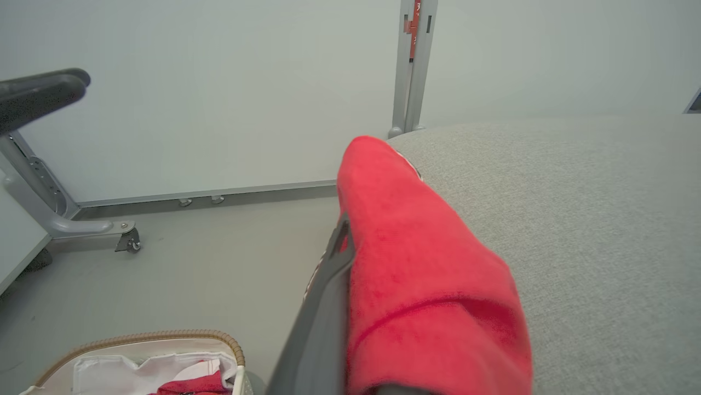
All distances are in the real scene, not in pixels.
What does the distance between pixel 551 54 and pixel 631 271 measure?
2.326 ft

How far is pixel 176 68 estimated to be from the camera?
23.50 inches

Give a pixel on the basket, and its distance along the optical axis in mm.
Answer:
[164,337], 388 mm

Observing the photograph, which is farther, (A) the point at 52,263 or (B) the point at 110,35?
(A) the point at 52,263

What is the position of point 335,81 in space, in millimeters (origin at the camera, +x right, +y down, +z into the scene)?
(-35, -284, 665)

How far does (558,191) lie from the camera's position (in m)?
0.30

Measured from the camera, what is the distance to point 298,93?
2.200 ft

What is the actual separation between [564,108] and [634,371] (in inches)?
33.91

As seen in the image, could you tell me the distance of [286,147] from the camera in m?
0.75

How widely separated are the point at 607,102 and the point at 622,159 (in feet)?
2.19

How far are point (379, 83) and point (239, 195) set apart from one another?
58.0 centimetres

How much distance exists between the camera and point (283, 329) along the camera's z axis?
21.53 inches

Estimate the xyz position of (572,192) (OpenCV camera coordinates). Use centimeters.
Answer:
(24.9, -0.4, 29.5)

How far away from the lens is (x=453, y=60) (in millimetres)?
670

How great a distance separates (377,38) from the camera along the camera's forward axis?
620 millimetres

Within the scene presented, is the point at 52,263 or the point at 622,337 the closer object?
the point at 622,337

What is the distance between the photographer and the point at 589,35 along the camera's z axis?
26.23 inches

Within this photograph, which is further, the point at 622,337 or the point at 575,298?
the point at 575,298
